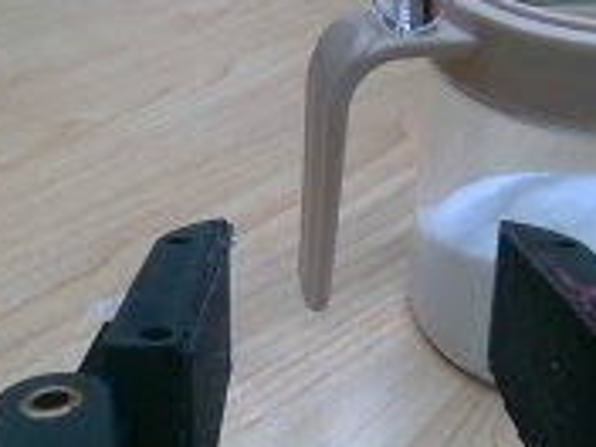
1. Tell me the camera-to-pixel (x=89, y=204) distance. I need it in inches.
10.2 inches
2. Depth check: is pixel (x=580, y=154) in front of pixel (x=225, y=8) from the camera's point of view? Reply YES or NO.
YES
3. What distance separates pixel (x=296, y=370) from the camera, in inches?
7.5 inches
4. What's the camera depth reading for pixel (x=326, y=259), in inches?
6.6 inches
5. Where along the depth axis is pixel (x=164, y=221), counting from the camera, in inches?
9.8 inches
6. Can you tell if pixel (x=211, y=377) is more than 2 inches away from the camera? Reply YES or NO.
YES
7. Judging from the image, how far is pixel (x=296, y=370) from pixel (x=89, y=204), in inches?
4.3 inches
